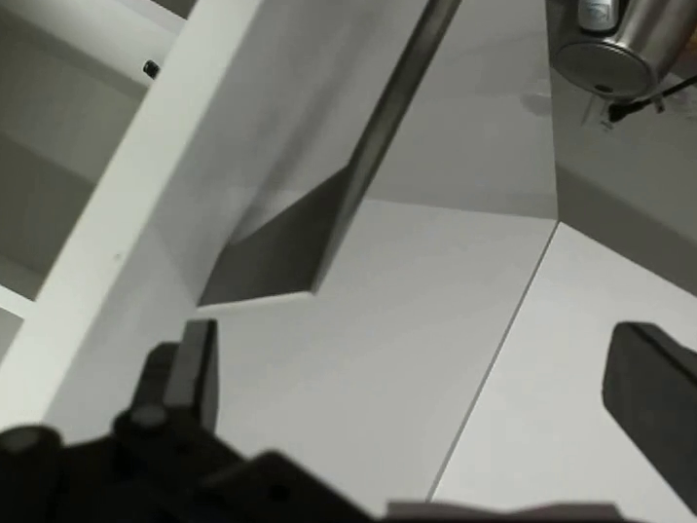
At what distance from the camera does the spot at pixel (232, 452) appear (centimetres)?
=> around 10.5 cm
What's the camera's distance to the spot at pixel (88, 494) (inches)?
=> around 4.1 in
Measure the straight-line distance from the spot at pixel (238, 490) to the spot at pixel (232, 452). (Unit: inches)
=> around 0.6 in
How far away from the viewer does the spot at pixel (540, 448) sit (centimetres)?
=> around 68.7 cm
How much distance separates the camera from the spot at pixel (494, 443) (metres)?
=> around 0.675 m
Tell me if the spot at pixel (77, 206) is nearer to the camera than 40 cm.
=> no
